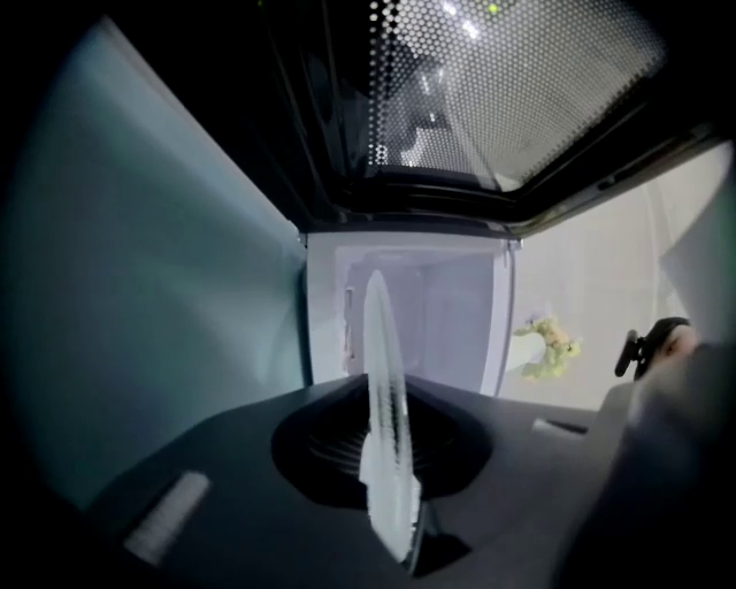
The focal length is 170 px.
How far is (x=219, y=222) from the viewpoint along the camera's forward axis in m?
0.06

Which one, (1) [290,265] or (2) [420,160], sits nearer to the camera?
(2) [420,160]

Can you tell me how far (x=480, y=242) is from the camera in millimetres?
167

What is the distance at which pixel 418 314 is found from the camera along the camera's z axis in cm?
43.0

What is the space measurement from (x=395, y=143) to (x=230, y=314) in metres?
0.13

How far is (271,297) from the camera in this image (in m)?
0.12

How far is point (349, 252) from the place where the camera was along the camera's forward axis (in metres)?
0.17

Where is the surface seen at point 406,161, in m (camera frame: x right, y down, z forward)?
(0.020, -0.077, 0.087)

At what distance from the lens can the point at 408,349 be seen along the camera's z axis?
1.442 ft

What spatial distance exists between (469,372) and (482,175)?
240 mm

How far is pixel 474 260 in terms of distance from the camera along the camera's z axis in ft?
0.69

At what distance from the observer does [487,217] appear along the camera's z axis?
0.385 feet

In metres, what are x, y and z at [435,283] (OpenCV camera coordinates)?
(0.136, -0.019, 0.361)

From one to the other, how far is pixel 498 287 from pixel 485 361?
91 millimetres

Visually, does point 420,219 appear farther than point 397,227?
No

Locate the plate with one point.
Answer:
(380, 346)

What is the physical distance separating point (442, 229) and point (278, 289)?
152mm

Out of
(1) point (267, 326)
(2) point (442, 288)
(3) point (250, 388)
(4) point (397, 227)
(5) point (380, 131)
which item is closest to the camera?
(5) point (380, 131)
